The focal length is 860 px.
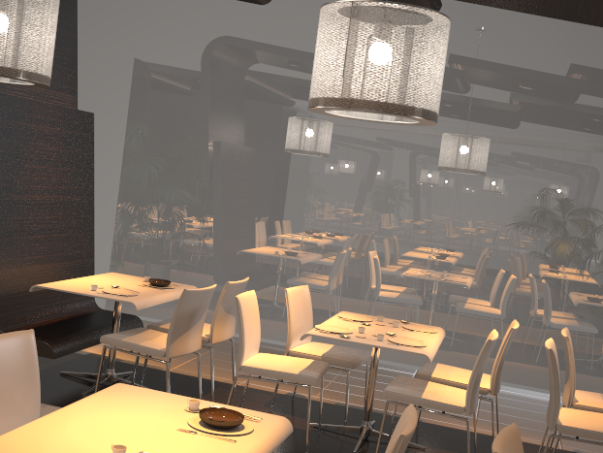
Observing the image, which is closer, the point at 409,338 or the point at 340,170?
the point at 409,338

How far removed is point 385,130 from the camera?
7.94m

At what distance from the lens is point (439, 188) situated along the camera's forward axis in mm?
7835

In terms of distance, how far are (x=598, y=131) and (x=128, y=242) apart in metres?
4.55

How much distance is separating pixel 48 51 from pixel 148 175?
12.9ft

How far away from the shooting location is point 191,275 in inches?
332

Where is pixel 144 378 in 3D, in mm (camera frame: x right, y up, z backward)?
(-1189, -1154, -6475)

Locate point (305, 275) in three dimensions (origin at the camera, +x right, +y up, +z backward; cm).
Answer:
(4, -46, -815)

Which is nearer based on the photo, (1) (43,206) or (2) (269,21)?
(1) (43,206)

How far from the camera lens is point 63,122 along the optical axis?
642 centimetres

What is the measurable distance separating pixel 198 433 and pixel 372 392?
2.86 m

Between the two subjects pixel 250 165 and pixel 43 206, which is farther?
pixel 250 165

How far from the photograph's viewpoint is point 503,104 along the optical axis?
7.68m

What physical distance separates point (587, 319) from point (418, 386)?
9.27ft

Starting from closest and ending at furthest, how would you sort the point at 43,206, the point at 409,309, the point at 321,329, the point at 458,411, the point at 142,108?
the point at 458,411
the point at 321,329
the point at 43,206
the point at 409,309
the point at 142,108

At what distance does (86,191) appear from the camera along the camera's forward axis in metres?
6.80

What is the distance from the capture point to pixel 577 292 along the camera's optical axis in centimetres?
758

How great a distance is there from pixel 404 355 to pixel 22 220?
3752 millimetres

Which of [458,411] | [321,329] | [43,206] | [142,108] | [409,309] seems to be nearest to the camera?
[458,411]

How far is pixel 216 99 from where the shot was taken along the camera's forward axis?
8.32 m

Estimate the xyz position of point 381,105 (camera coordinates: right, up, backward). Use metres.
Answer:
(0.36, 0.54, -3.85)

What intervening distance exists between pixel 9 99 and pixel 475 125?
4082 mm

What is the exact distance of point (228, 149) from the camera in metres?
8.30
